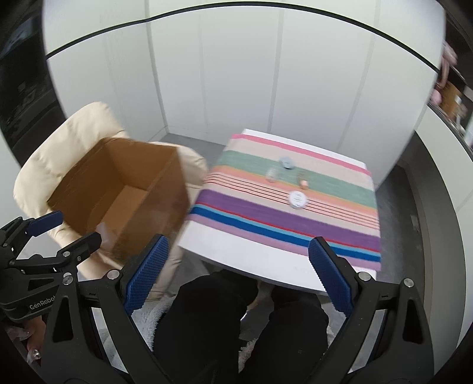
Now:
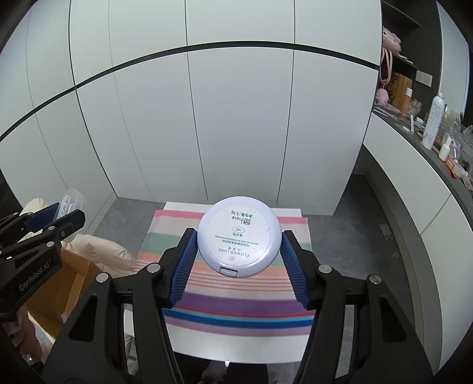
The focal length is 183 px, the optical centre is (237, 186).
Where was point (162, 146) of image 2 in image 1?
[236, 86]
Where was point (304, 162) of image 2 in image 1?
[364, 132]
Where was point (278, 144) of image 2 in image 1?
[346, 108]
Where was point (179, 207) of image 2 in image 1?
[258, 134]
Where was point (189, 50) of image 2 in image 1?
[284, 6]
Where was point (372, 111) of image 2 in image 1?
[428, 104]
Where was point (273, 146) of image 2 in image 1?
[341, 108]
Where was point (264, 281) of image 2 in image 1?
[339, 210]
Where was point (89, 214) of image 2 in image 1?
hidden
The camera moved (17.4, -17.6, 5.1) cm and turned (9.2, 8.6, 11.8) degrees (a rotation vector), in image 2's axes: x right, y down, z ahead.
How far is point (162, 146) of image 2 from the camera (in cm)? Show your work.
In image 1: (236, 86)
Lens distortion: too large to triangulate
Depth by eye ≈ 98.4 cm
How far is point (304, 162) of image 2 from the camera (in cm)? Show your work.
In image 1: (364, 132)
Lens distortion: too large to triangulate
Depth by eye ≈ 94.0 cm
